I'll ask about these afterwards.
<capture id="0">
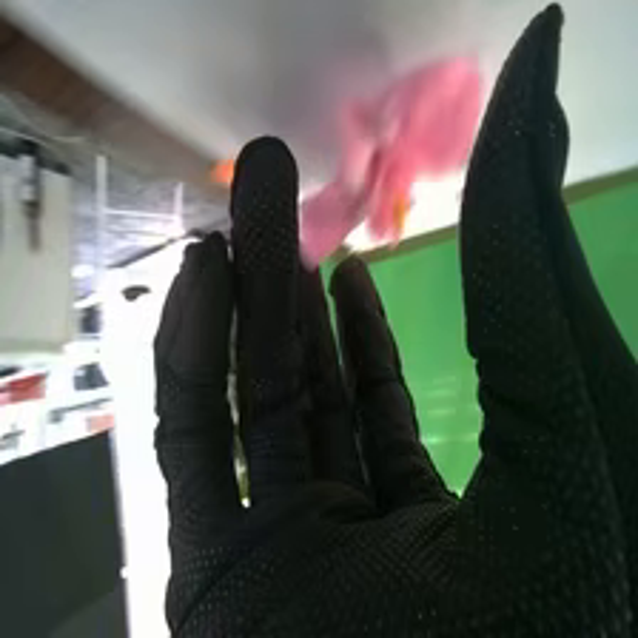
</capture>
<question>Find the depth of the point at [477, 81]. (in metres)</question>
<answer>Looks like 0.12 meters.</answer>
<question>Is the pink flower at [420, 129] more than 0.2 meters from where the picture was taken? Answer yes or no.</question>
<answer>no</answer>
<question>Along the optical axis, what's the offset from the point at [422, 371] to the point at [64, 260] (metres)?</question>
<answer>The gap is 0.48 meters.</answer>
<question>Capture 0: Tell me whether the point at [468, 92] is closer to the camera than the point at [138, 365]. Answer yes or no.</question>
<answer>yes</answer>
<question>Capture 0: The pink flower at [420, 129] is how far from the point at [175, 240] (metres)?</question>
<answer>That's roughly 2.81 meters.</answer>
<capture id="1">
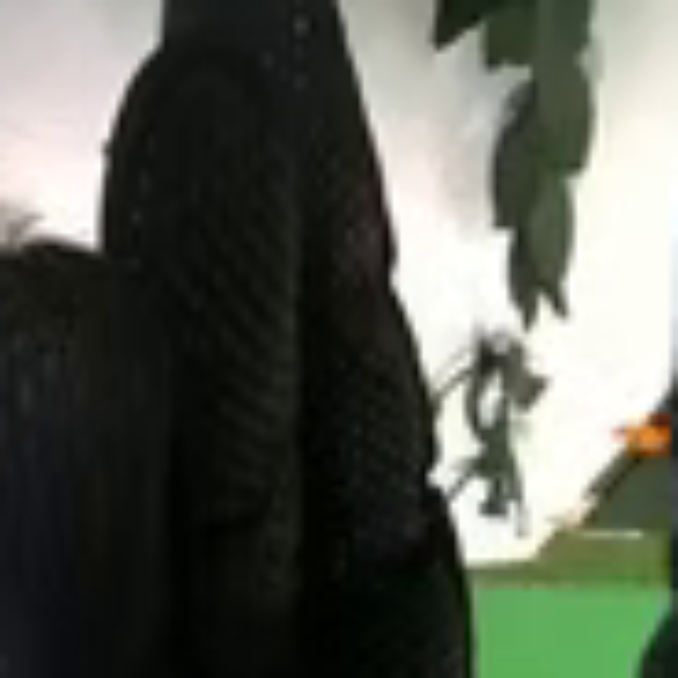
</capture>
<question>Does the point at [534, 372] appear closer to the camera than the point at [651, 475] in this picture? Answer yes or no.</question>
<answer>yes</answer>
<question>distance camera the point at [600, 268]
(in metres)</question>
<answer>Estimated at 0.21 meters.</answer>
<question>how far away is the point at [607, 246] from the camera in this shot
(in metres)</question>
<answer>Looks like 0.21 meters.</answer>
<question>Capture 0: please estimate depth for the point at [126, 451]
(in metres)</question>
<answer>Close to 2.63 meters.</answer>
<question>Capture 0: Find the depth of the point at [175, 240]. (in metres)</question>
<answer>2.62 meters, roughly.</answer>
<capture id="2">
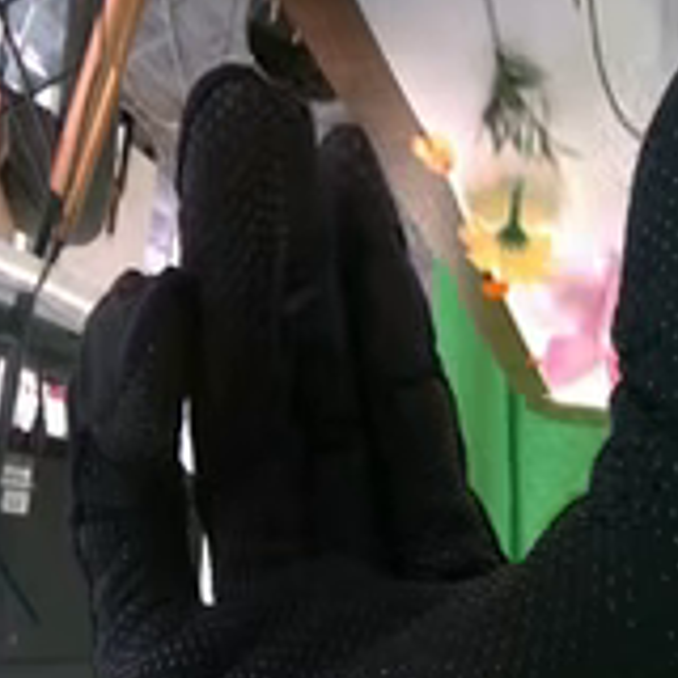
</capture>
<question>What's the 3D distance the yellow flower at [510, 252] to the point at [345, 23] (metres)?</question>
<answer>About 0.09 meters.</answer>
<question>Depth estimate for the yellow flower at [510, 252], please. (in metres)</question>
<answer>0.20 meters.</answer>
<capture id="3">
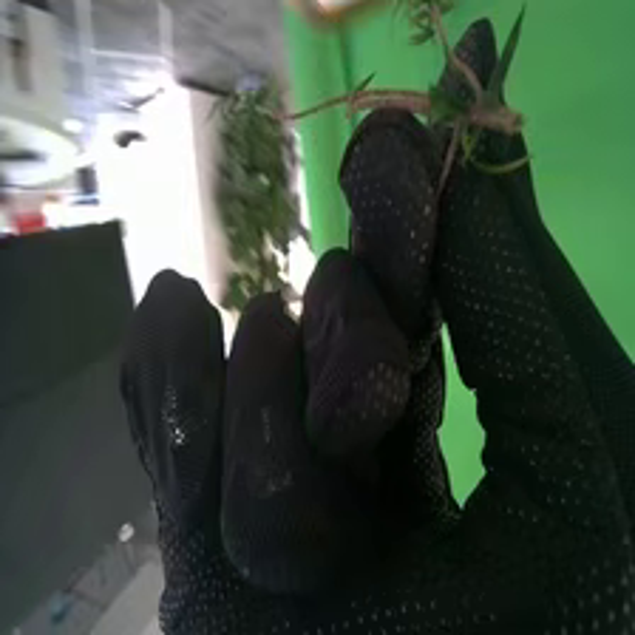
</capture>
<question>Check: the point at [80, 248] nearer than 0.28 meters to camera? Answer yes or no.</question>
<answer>no</answer>
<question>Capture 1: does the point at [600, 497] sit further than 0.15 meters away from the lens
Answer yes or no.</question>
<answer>yes</answer>
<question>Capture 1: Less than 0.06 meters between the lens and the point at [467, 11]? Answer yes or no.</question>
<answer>no</answer>
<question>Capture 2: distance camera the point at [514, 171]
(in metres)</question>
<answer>Close to 0.19 meters.</answer>
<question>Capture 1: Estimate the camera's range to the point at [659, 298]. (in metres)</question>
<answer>Estimated at 0.23 meters.</answer>
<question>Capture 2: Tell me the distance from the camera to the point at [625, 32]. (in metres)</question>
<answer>It's about 0.13 meters away.</answer>
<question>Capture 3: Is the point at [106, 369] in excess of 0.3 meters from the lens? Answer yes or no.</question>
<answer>yes</answer>
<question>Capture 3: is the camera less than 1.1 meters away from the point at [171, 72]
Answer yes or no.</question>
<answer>no</answer>
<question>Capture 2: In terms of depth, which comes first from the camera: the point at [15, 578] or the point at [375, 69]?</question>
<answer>Going with the point at [375, 69].</answer>
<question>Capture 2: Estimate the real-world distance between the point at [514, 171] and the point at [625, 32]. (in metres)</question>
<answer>Just about 0.05 meters.</answer>
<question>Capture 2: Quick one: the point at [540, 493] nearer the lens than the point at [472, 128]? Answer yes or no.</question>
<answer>no</answer>
